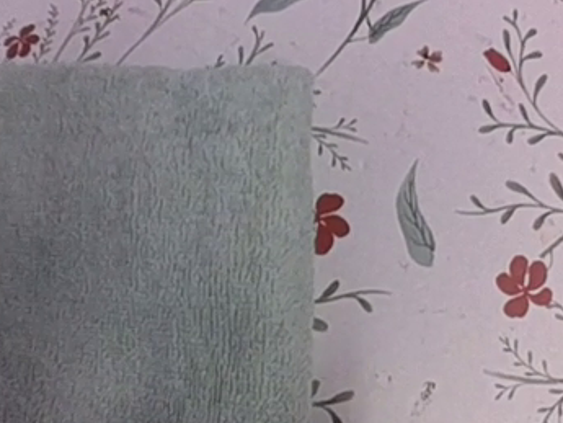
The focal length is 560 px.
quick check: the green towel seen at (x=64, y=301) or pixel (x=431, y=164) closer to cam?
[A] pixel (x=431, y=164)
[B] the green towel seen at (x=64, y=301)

[B]

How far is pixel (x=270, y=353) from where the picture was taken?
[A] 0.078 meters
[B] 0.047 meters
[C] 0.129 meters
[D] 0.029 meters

[C]

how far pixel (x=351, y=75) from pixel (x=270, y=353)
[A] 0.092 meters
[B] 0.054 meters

[A]

